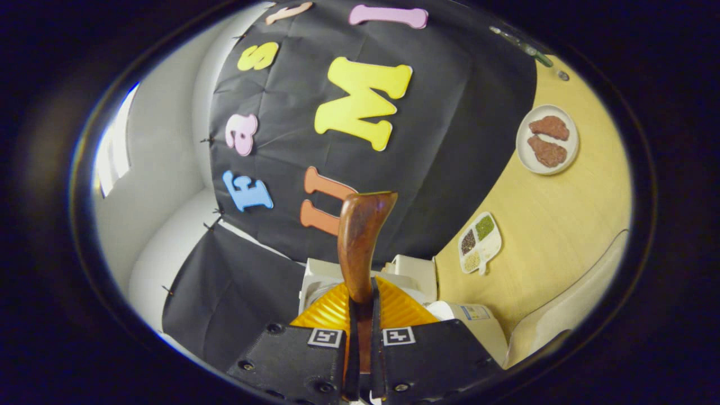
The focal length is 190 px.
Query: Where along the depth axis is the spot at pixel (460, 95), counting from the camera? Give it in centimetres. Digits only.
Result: 38.1
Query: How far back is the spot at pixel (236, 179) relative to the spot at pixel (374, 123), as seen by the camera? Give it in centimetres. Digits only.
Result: 25.3
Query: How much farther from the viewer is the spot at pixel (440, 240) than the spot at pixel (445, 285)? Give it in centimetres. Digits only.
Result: 14.4
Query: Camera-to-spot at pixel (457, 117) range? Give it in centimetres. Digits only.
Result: 42.5
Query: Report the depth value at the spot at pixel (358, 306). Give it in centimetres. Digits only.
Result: 9.9
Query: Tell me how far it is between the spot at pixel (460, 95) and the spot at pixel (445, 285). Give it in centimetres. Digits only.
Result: 69.5
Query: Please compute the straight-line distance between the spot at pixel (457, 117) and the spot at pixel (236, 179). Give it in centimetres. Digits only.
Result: 101.5
